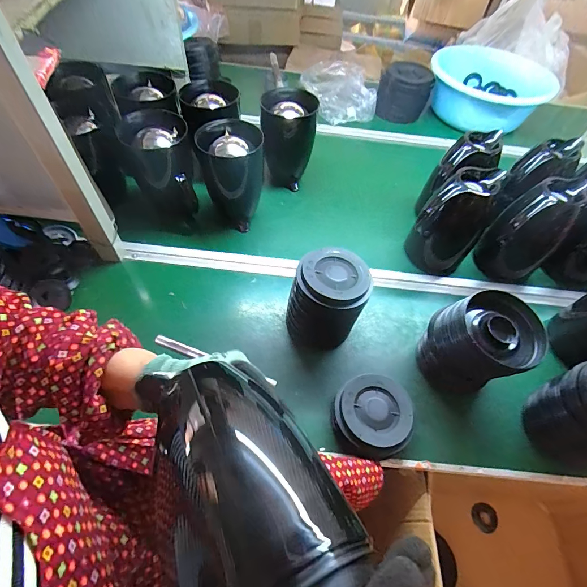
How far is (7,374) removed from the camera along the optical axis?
0.322 m

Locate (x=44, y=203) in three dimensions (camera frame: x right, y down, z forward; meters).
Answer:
(-0.456, -0.165, 0.610)

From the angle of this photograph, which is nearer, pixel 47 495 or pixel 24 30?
pixel 47 495

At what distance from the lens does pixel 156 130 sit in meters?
0.650

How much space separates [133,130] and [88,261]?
0.909ft

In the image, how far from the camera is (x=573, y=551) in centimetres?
74.7

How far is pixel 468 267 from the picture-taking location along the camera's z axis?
73.9cm

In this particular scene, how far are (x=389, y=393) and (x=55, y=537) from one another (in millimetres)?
434

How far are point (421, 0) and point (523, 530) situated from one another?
283.0cm

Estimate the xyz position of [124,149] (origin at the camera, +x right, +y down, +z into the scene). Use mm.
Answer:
(-322, -274, 633)

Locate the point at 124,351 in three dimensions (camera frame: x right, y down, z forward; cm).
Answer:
(-17.5, 6.0, 34.5)

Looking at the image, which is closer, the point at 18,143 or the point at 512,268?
the point at 18,143

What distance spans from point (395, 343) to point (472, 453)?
8.18 inches

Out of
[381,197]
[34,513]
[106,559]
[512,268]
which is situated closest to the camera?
[34,513]

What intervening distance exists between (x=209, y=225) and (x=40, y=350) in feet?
1.545

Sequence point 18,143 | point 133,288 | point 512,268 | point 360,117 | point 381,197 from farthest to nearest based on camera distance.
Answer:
point 360,117 > point 381,197 > point 512,268 > point 133,288 > point 18,143

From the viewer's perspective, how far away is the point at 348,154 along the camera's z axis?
3.093ft

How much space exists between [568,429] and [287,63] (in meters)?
1.719

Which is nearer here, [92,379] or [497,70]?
[92,379]

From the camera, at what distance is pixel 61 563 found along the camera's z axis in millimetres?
221

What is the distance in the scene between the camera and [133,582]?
1.084 ft

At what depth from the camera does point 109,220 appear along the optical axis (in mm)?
618

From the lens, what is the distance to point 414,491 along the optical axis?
20.71 inches
